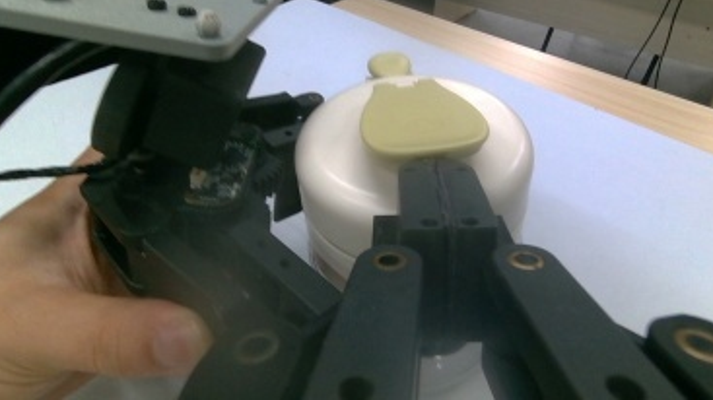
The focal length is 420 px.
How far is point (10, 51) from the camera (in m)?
0.595
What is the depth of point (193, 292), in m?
0.106
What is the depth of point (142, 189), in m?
0.123
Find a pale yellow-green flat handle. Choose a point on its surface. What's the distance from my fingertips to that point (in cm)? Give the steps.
Where the fingertips would meet: pixel (429, 191), depth ≈ 11.2 cm
Pale yellow-green flat handle: pixel (422, 119), depth ≈ 11.5 cm
Ahead = object depth − fingertip depth = 11.5 − 11.2 = 0.3 cm
Right of the fingertips ≈ -0.2 cm
Down from the fingertips ≈ -1.9 cm
Total distance = √(ahead² + right² + down²) = √(0.3² + (-0.2)² + (-1.9)²) = 1.9 cm
